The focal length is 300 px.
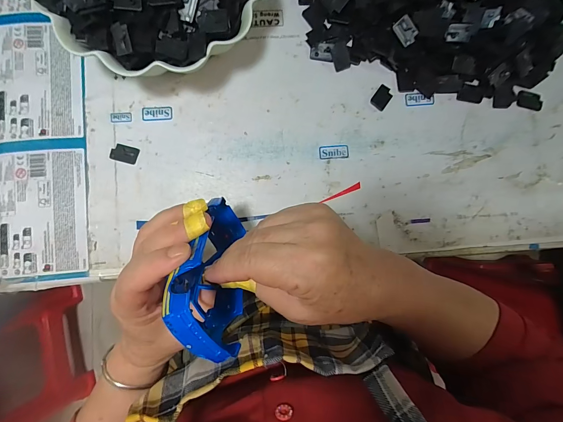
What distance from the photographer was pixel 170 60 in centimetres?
27.8

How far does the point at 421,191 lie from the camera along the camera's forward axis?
331 mm

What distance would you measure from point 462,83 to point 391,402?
1.079 feet

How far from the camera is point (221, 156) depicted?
0.330m

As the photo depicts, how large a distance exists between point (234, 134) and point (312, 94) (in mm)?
100

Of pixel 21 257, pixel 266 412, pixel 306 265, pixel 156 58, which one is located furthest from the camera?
pixel 21 257

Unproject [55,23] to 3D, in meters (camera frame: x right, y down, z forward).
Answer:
(-0.209, -0.174, 0.274)

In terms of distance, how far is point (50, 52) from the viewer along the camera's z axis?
32.9 centimetres

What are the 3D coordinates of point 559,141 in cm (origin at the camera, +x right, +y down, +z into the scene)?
(31.6, -7.9, 33.5)

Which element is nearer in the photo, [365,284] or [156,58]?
[365,284]

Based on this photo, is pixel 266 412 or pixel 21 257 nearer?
pixel 266 412

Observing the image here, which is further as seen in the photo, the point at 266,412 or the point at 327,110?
the point at 327,110

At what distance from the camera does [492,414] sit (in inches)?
7.18

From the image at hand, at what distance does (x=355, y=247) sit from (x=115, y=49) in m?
0.280

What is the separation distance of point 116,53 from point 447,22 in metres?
0.335

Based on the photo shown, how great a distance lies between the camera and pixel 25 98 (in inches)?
12.75

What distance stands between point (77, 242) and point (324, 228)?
0.283 m

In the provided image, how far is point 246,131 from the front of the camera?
0.332m

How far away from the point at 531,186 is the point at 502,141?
0.194 feet

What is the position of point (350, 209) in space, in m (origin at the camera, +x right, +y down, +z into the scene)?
(0.076, -0.001, 0.329)

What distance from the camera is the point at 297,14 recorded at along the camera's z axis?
1.124ft

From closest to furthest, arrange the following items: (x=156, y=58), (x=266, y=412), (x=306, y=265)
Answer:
(x=306, y=265) < (x=266, y=412) < (x=156, y=58)

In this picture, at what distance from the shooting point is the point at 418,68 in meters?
0.329
